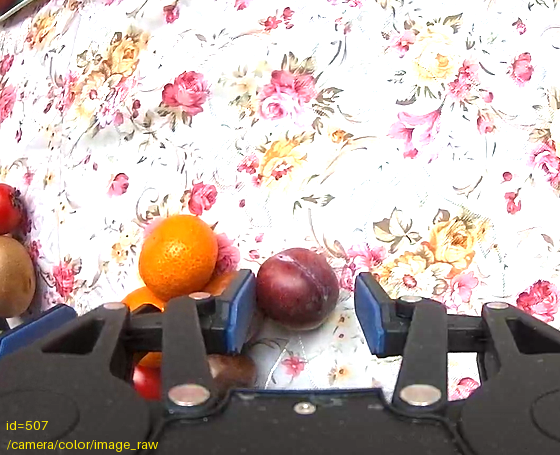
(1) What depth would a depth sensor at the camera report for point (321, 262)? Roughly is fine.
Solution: about 167 millimeters
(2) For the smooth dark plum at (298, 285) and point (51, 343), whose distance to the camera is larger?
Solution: the smooth dark plum at (298, 285)
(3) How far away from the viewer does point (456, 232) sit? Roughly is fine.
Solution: about 169 millimeters
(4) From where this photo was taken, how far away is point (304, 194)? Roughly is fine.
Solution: about 182 millimeters
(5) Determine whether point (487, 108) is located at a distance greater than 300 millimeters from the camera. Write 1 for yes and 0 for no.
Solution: 0
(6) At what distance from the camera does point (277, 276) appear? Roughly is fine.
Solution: about 162 millimeters
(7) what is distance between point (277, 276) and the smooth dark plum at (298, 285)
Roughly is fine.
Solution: about 10 millimeters
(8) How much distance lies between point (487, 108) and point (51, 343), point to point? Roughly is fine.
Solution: about 187 millimeters
